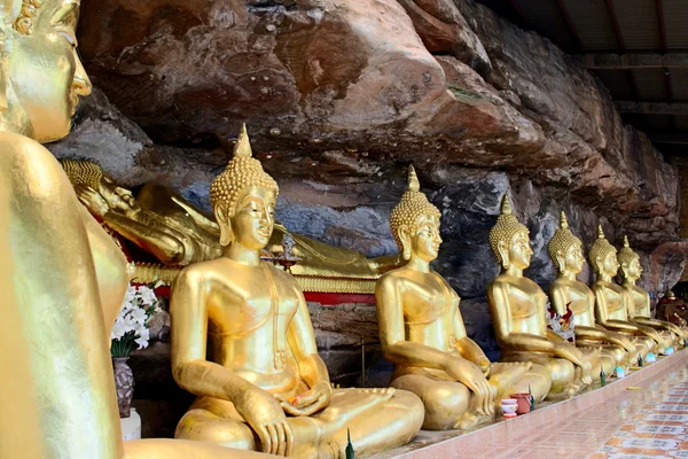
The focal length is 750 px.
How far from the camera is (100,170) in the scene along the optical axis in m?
4.40

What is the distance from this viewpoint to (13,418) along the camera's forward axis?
1.03 m

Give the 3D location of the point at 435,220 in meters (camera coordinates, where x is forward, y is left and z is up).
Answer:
(5.19, -0.64, 0.06)

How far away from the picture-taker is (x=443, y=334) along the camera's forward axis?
495 cm

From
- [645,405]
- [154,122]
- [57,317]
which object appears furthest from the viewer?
[645,405]

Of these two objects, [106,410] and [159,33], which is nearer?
[106,410]

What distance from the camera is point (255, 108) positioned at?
4.63 m

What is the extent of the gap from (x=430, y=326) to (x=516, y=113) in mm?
1956

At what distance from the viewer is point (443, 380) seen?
4.34 m

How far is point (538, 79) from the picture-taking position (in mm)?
7062

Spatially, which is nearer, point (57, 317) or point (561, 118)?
point (57, 317)

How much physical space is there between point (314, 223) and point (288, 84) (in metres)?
2.13

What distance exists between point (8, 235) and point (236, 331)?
8.39ft

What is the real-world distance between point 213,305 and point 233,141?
1.81 metres

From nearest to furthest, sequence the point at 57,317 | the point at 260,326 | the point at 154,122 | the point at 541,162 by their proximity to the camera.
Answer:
the point at 57,317 < the point at 260,326 < the point at 154,122 < the point at 541,162

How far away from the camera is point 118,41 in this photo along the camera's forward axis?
12.4 feet

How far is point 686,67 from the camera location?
28.5 ft

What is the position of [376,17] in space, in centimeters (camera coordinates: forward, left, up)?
(400, -18, 114)

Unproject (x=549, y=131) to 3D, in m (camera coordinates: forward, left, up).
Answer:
(6.88, -1.90, 0.90)

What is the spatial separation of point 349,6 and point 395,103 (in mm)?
1055

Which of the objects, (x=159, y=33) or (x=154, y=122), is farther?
(x=154, y=122)

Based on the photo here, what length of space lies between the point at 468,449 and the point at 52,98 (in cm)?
312

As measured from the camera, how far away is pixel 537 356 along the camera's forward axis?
18.8ft
